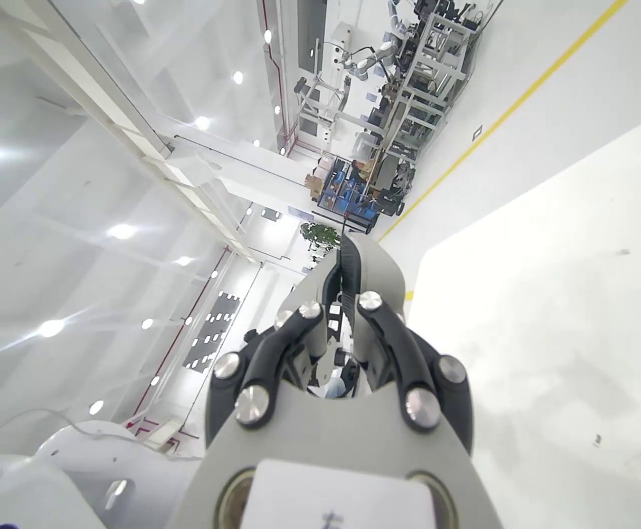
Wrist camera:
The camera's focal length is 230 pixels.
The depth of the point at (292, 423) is 0.06 metres.
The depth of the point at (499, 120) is 1.96 metres.
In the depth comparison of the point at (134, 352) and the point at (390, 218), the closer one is the point at (390, 218).
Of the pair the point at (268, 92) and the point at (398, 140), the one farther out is the point at (268, 92).
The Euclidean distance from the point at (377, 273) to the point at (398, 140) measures 4.51 metres.
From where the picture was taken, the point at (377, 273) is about 0.10 metres away.
